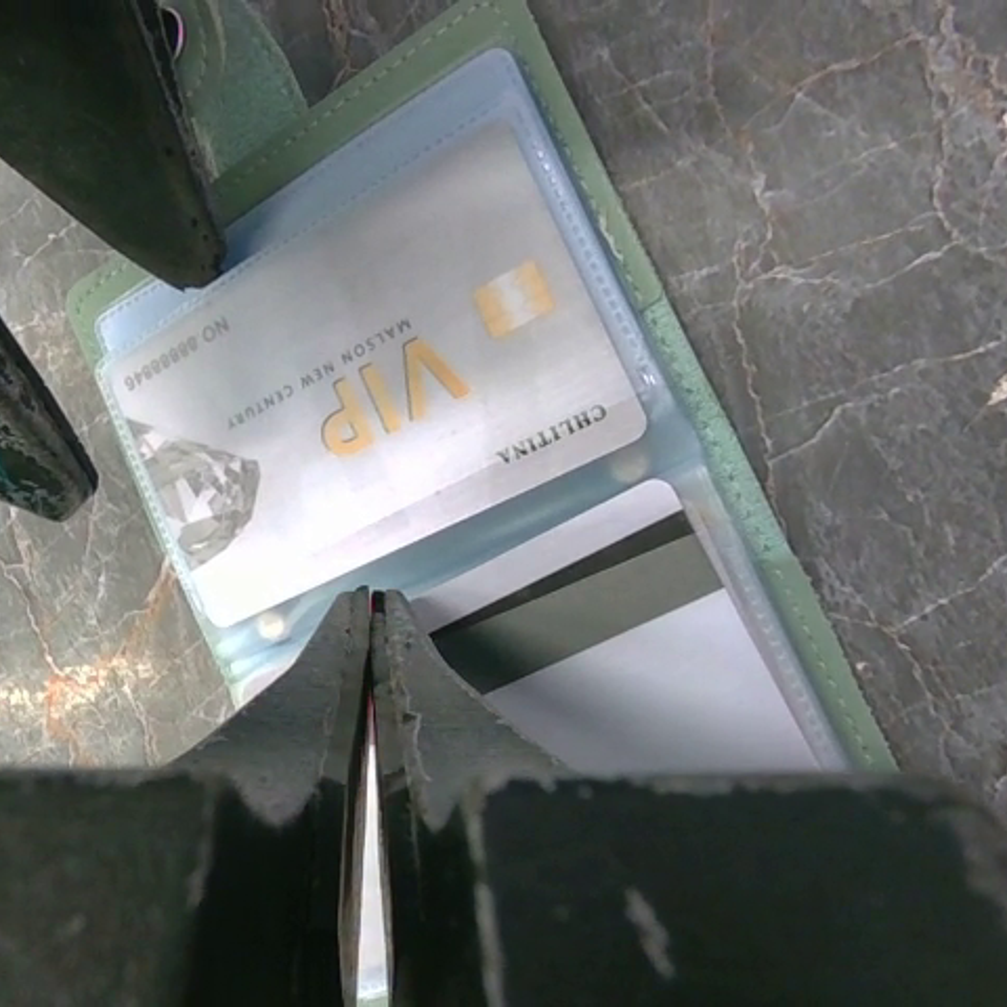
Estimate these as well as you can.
wondering how long the silver VIP card is
Measure in cm. Number only.
Answer:
8.5
Planning a pinch grasp: is the silver VIP card narrower than the 2 cm finger gap?
Answer:
No
